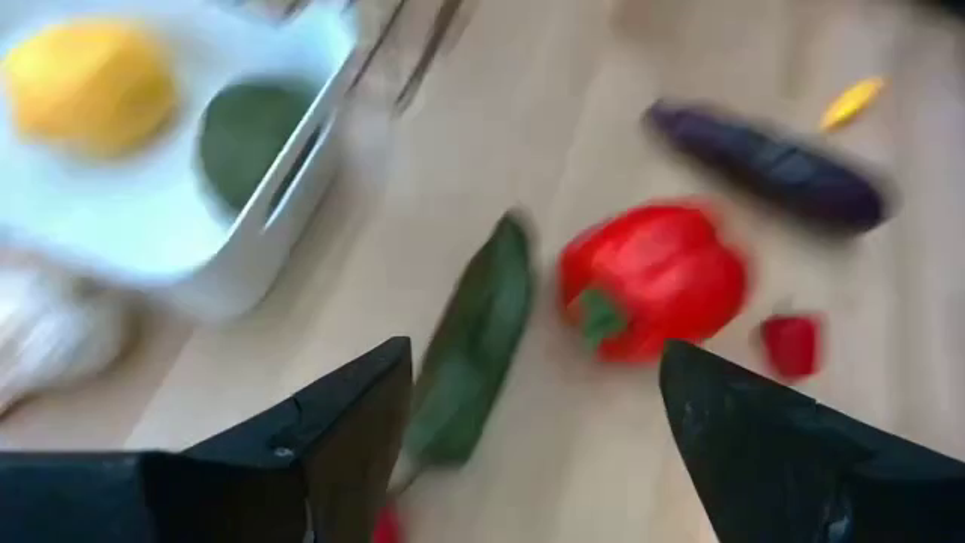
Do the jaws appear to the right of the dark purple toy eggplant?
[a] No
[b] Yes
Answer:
a
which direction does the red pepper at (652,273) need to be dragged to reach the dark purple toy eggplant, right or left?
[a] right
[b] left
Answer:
a
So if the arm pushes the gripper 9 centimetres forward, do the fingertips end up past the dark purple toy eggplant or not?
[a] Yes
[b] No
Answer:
b
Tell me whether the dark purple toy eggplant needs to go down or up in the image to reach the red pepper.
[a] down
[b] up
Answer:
a
